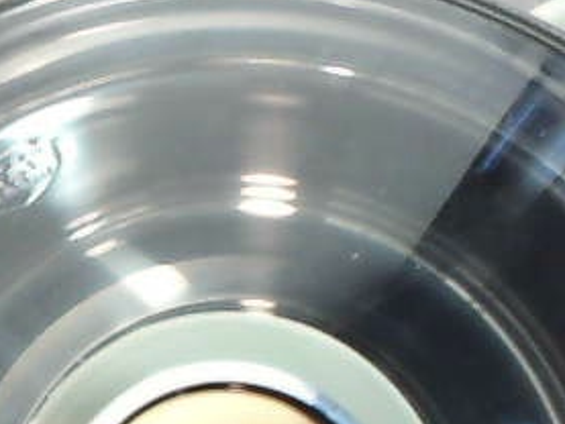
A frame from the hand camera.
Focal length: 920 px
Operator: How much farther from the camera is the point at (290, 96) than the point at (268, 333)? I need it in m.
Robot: 0.057 meters
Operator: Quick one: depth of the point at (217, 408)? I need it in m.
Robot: 0.118 meters
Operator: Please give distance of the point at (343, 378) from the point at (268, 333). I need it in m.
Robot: 0.014 meters
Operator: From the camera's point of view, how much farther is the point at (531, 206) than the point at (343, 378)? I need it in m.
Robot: 0.063 meters
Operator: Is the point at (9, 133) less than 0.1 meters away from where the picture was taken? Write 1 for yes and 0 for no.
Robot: 0
